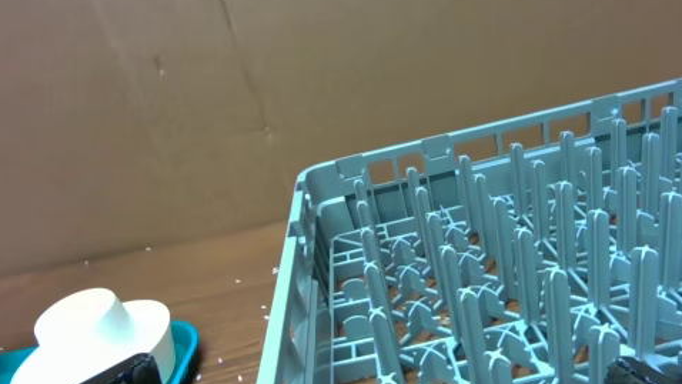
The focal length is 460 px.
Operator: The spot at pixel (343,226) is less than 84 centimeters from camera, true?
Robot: Yep.
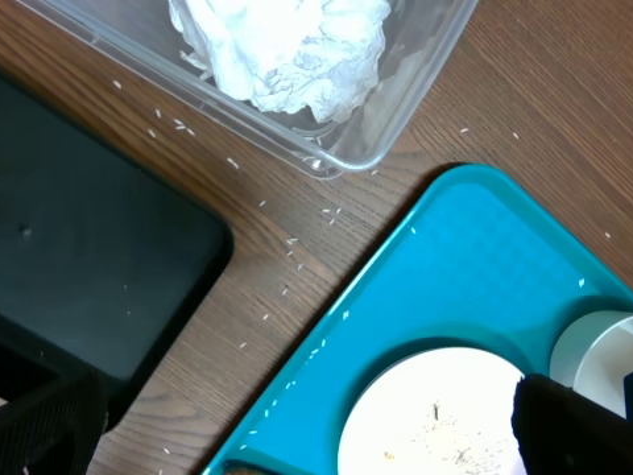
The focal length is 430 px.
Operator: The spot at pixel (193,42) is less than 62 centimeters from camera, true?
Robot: Yep.
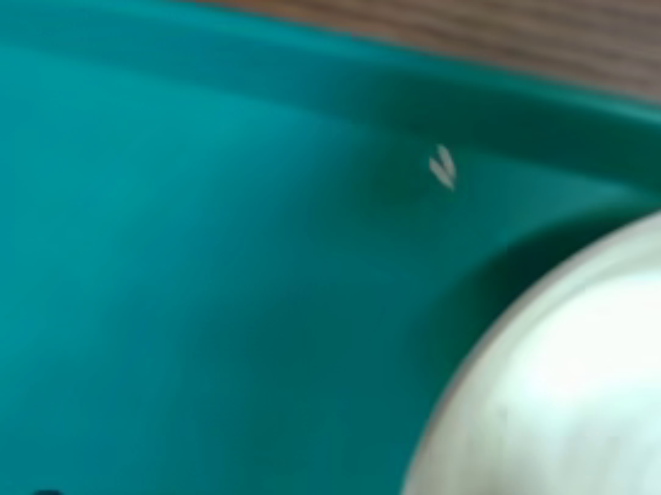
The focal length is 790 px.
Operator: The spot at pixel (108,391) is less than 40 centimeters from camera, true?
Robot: Yep.
